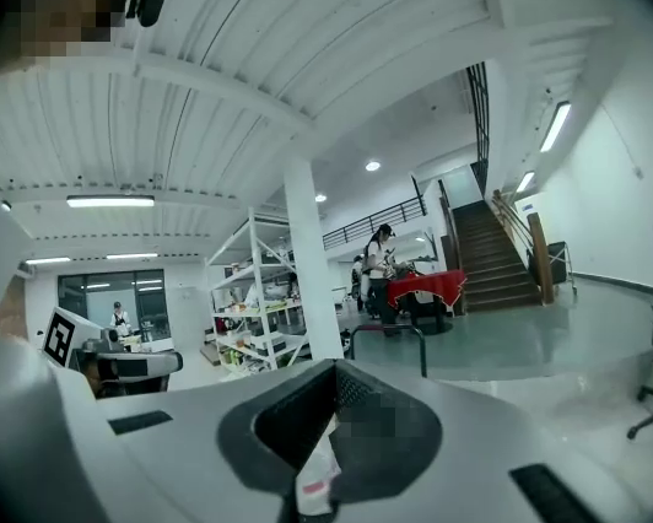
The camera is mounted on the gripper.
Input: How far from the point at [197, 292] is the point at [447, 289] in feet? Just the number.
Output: 20.9
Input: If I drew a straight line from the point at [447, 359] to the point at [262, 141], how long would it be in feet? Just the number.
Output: 9.9
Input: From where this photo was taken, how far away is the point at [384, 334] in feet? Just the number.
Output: 8.2
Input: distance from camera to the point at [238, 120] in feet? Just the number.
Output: 5.2
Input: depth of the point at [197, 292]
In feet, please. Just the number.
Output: 16.8
